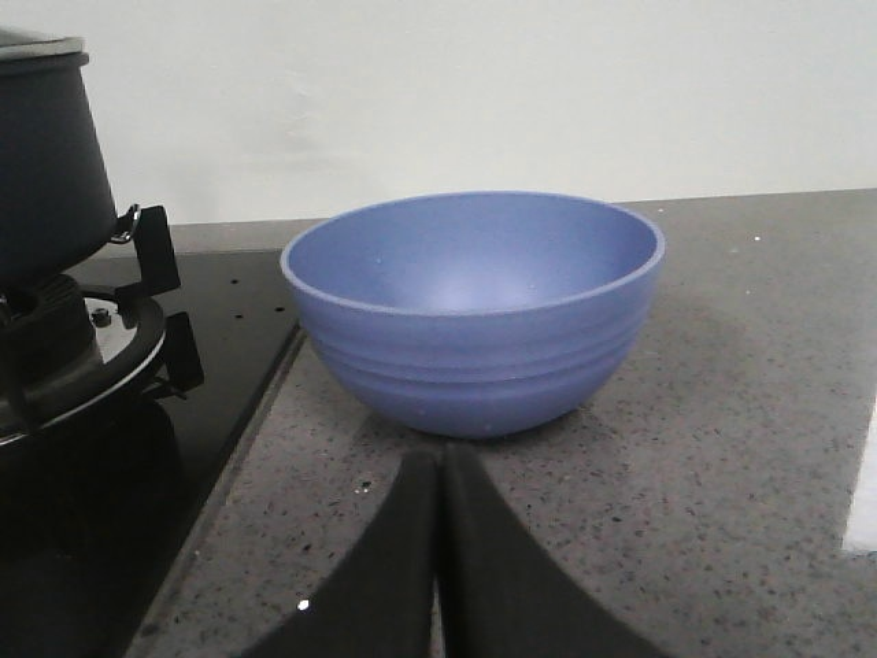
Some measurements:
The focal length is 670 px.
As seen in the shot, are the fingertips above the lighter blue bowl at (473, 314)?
No.
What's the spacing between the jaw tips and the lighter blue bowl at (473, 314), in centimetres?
It's 9.0 centimeters.
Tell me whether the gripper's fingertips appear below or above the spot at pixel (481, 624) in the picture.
In the picture, the gripper's fingertips are above the spot at pixel (481, 624).
